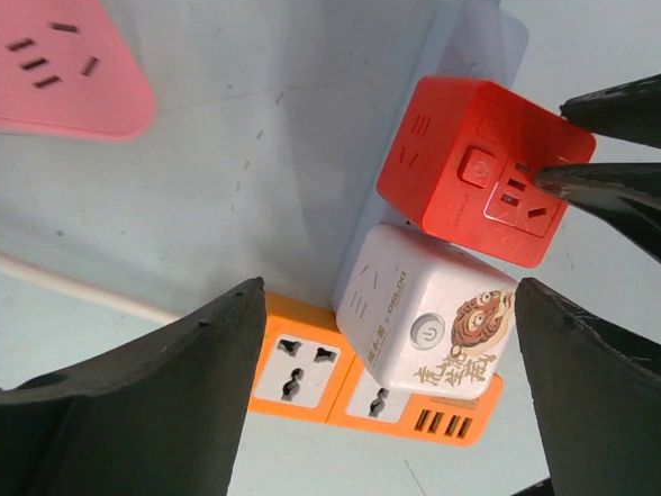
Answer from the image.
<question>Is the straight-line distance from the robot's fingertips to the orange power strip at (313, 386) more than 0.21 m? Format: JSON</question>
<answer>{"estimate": false}</answer>
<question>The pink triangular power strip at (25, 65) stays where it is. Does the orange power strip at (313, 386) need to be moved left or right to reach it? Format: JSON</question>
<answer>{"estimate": "left"}</answer>
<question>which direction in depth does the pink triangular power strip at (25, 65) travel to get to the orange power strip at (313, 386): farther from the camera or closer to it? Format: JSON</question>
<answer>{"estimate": "farther"}</answer>
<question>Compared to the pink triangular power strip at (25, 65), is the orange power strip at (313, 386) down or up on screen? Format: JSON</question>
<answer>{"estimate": "down"}</answer>
